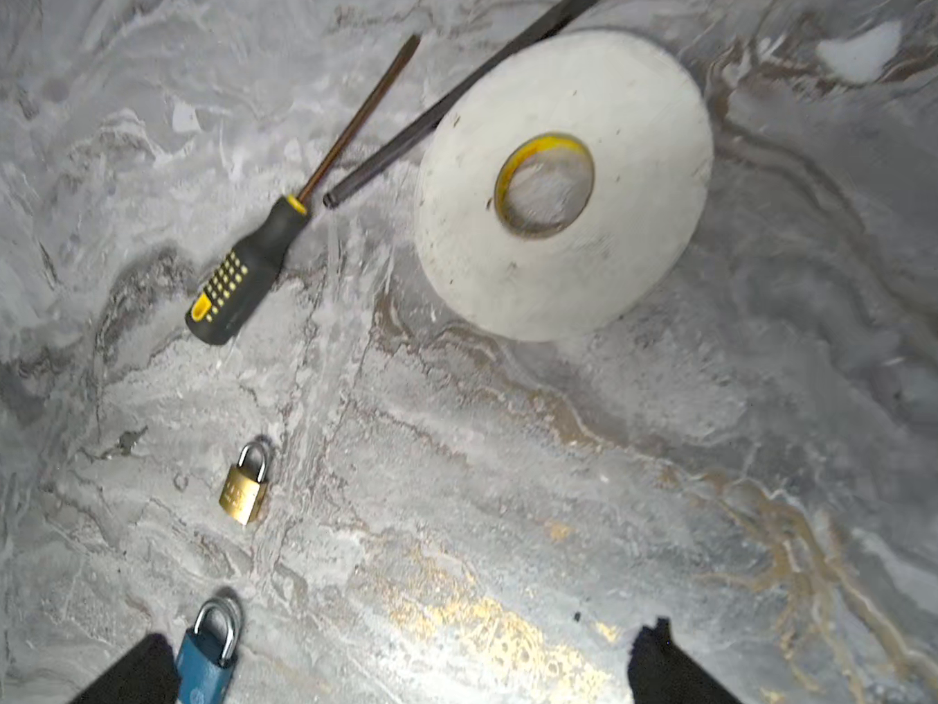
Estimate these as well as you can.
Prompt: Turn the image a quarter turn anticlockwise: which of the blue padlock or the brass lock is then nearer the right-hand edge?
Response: the blue padlock

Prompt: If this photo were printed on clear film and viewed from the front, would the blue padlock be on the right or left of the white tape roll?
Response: left

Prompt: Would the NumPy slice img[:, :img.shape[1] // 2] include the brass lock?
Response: yes

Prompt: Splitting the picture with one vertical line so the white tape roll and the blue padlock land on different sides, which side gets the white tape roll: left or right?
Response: right

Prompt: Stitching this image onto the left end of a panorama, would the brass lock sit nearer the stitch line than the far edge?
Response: no

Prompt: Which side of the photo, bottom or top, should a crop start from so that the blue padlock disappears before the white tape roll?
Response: bottom

